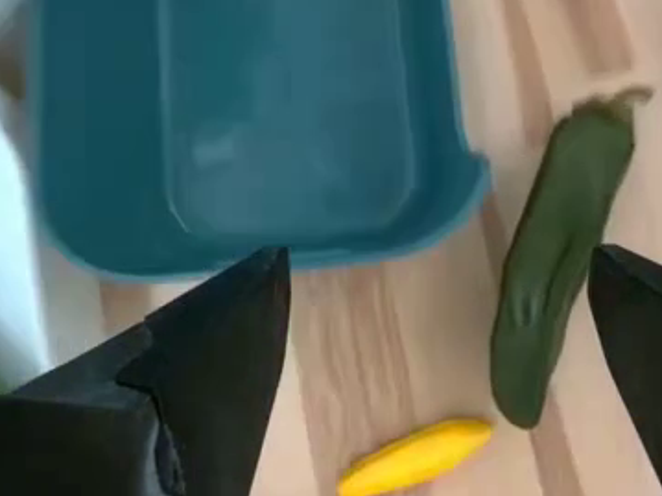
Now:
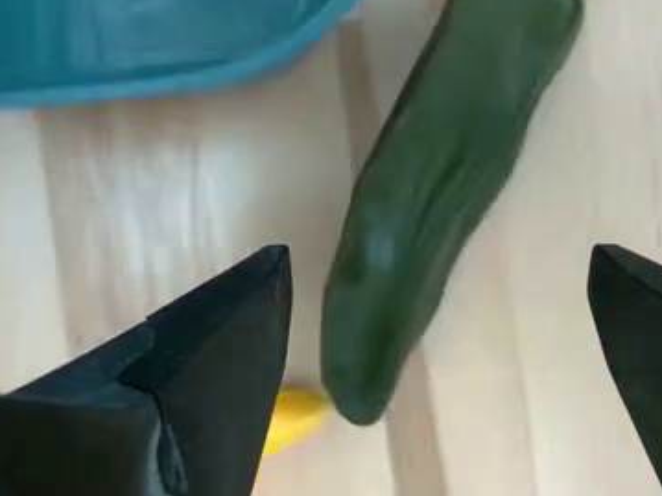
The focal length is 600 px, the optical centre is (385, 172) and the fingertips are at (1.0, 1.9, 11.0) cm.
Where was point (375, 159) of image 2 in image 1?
[514, 248]
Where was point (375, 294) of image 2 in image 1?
[526, 338]
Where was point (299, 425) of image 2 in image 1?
[476, 439]
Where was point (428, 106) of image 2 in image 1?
[547, 208]
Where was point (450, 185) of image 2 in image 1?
[566, 261]
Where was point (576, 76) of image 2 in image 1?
[637, 186]
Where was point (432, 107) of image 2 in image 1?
[549, 209]
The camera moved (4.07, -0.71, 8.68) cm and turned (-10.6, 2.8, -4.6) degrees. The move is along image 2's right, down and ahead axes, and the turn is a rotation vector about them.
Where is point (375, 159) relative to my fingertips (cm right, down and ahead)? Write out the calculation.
In image 1: (514, 248)
Lens distortion: small
Without the rotation = (514, 248) rotated by (10.6, -2.8, 4.6) degrees = (481, 145)
Shift in x = 481 − 375 = 106 px
Pixels from centre = 481 − 385 = 96 px
Depth = (focal length × move right − pixels from centre × move ahead) / shift = (600 × 4.07 − 96 × 8.68) / 106 = (2442 − 833.28) / 106 = 1608.72 / 106 = 15.2 cm
Right of the camera = (x − centre x) × depth / focal length = (375 − 385) × 15.2 / 600 = -0.3 cm
Down from the camera = (y − centre y) × depth / focal length = (159 − 172) × 15.2 / 600 = -0.3 cm
Offset = (right, down, depth) − fingertips = (-0.3, -0.3, 15.2) − (1.0, 1.9, 11.0) = (-1.3, -2.2, 4.2) cm
Would closing now pinch that exact spot? no
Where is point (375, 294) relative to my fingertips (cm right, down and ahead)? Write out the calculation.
In image 1: (526, 338)
Lens distortion: small
Without the rotation = (526, 338) rotated by (10.6, -2.8, 4.6) degrees = (482, 231)
Shift in x = 482 − 375 = 107 px
Pixels from centre = 482 − 385 = 97 px
Depth = (focal length × move right − pixels from centre × move ahead) / shift = (600 × 4.07 − 97 × 8.68) / 107 = (2442 − 841.96) / 107 = 1600.04 / 107 = 15.0 cm
Right of the camera = (x − centre x) × depth / focal length = (375 − 385) × 15.0 / 600 = -0.2 cm
Down from the camera = (y − centre y) × depth / focal length = (294 − 172) × 15.0 / 600 = 3.0 cm
Offset = (right, down, depth) − fingertips = (-0.2, 3.0, 15.0) − (1.0, 1.9, 11.0) = (-1.2, 1.1, 4.0) cm
Would closing now pinch that exact spot? no
